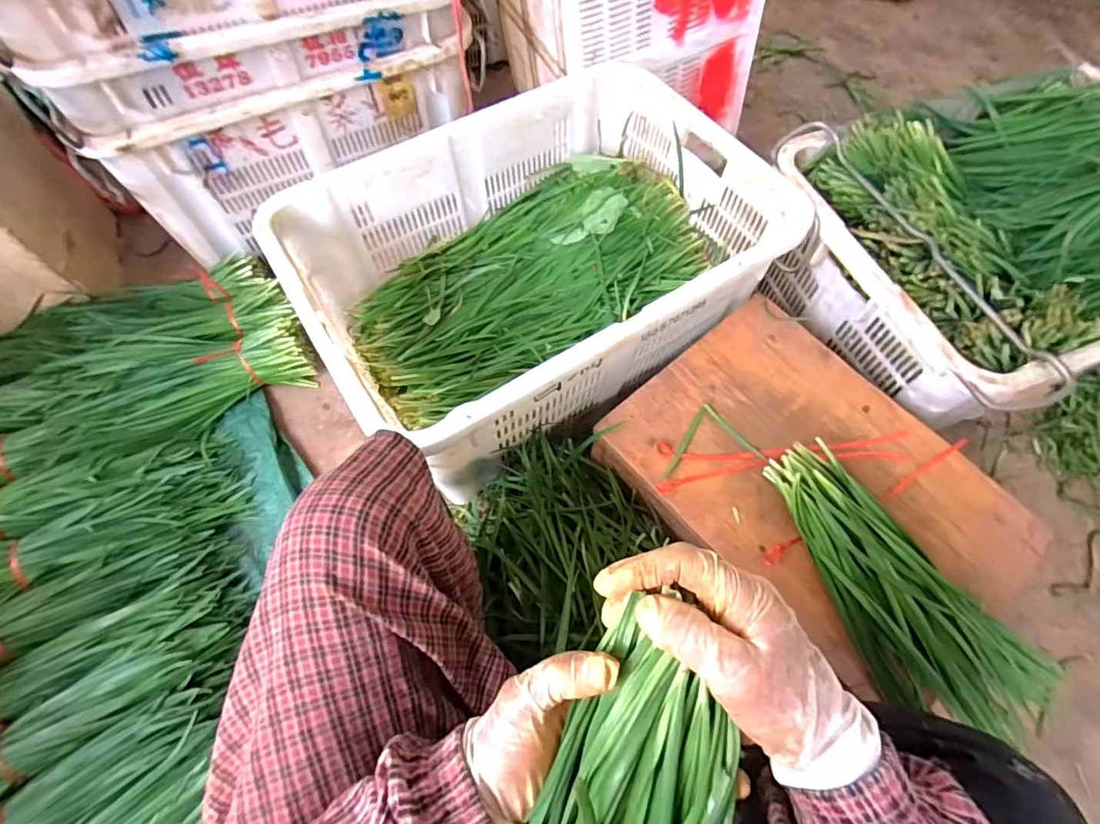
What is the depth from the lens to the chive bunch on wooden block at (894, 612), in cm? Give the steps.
Edge pixels: (766, 465), (1039, 723)
Physical size parallel to the image plane ≈ 39.9 cm
Size in pixels = √((1039 − 766)² + (723 − 465)²) = 376 px
Focal length ≈ 520 px
Depth = focal length × physical size ÷ size in pixels = 520 × 39.9 ÷ 376 = 55.2 cm
